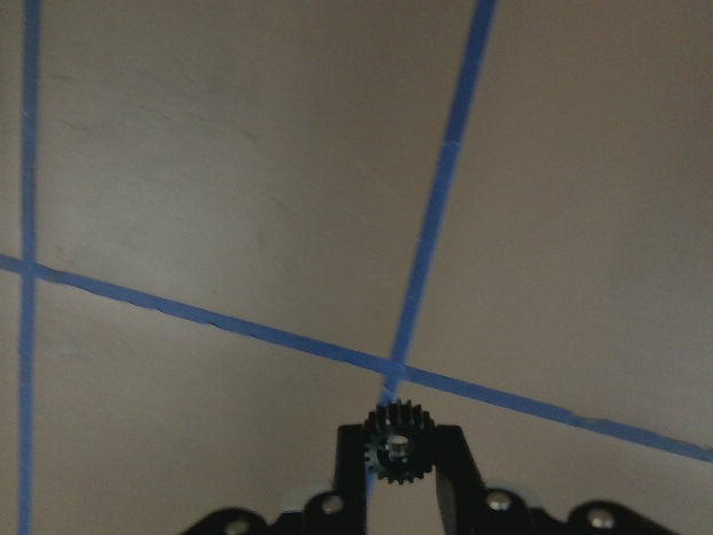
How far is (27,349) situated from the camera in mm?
360

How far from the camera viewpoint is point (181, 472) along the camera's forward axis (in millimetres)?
372

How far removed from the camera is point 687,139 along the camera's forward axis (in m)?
0.27

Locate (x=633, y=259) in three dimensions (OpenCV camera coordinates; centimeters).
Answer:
(15.1, -0.4, 28.7)

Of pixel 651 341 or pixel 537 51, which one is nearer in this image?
pixel 537 51

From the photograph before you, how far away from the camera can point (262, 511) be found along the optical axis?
0.37m

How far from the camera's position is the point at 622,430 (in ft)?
1.04

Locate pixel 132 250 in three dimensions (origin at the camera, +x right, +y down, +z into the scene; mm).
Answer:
(-137, -11, 327)

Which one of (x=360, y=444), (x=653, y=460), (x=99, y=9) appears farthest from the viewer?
(x=653, y=460)

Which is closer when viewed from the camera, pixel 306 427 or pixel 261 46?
pixel 261 46

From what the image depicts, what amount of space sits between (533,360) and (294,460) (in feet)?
0.55

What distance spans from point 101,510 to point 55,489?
3.7 centimetres

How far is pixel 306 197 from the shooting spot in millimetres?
302

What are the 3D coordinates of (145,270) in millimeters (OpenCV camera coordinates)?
(-130, 2, 330)

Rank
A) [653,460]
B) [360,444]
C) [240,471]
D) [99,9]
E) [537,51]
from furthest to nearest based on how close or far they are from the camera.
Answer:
[240,471] → [653,460] → [99,9] → [537,51] → [360,444]

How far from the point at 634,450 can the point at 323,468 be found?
19.5cm

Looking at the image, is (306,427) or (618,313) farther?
(306,427)

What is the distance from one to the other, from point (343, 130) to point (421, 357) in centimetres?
14.1

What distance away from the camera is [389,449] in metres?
0.15

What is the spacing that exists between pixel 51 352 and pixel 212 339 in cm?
11.5

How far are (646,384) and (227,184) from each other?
269 mm

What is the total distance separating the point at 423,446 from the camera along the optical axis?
0.15 metres

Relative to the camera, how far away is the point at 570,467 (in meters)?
0.33
